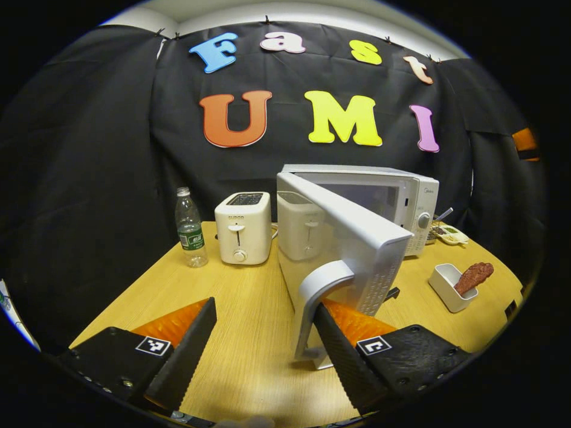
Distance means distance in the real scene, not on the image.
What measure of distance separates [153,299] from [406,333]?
0.413 meters

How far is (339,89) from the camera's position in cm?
66.8

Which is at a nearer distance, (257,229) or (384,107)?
(257,229)

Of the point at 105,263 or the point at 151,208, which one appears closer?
the point at 105,263

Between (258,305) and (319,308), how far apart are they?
0.758 feet

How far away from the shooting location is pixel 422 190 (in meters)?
0.365

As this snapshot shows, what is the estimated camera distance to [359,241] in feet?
0.374

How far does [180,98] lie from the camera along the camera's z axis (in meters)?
0.604

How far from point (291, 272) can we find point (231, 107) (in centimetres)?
74.1

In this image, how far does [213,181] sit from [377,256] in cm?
73.9

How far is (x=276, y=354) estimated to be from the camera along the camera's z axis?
204mm

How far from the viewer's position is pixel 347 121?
2.331 ft

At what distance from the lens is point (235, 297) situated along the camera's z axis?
32.8 centimetres

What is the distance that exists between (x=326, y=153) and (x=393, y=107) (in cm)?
47.2

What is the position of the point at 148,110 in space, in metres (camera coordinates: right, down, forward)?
(-0.574, -0.521, 0.563)

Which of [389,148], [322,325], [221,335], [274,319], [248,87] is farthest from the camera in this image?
[389,148]

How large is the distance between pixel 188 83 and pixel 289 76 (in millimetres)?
453

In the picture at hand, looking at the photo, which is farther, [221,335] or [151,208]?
[151,208]

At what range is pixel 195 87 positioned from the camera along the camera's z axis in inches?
23.86

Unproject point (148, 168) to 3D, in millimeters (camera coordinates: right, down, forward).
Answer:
(-557, -219, 632)

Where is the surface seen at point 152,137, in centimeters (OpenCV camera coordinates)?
(-56.1, -38.5, 62.5)

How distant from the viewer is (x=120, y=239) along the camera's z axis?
53.9 cm

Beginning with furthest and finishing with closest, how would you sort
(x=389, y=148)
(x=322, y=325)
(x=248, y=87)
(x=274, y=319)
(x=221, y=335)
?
(x=389, y=148) → (x=248, y=87) → (x=274, y=319) → (x=221, y=335) → (x=322, y=325)
